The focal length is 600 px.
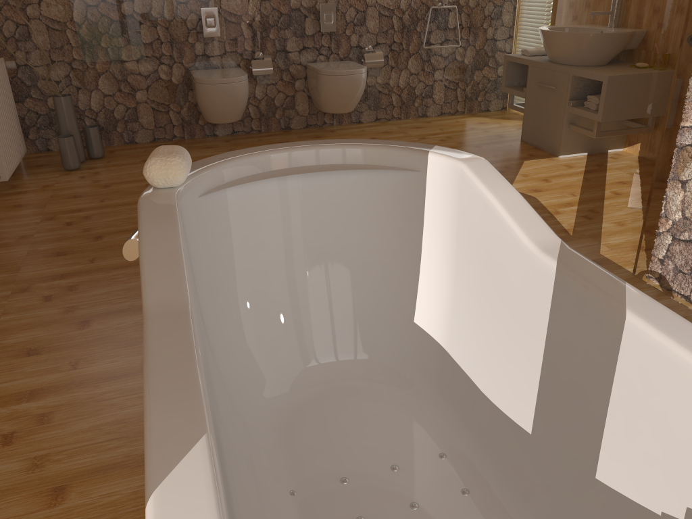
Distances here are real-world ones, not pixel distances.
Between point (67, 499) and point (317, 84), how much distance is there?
3.54m

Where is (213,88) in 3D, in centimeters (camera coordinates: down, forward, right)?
(-115, 405, -90)

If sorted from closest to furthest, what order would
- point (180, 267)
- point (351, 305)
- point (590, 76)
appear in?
point (180, 267)
point (351, 305)
point (590, 76)

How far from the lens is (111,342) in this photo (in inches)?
81.2

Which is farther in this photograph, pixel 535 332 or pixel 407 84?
pixel 407 84

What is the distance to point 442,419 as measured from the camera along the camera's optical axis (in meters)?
1.58

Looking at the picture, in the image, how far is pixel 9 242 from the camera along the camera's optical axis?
2.87 m

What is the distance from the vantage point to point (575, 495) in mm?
1167

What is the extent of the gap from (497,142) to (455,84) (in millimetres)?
982

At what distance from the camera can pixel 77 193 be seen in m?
3.51

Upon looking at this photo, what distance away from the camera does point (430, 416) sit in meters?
1.60

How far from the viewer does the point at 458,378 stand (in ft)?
5.18

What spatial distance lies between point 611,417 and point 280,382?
92cm

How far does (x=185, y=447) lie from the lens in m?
0.75

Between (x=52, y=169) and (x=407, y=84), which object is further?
(x=407, y=84)

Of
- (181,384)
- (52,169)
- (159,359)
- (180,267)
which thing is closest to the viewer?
(181,384)

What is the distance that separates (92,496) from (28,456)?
0.86ft

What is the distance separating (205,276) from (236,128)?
340 centimetres

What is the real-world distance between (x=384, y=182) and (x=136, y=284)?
126 centimetres

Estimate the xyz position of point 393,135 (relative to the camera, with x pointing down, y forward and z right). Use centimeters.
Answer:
(-96, 462, 37)

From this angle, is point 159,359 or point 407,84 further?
point 407,84

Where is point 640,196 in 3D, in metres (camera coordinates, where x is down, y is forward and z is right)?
(-0.32, 3.02, 1.48)

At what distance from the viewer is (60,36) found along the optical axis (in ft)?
13.4
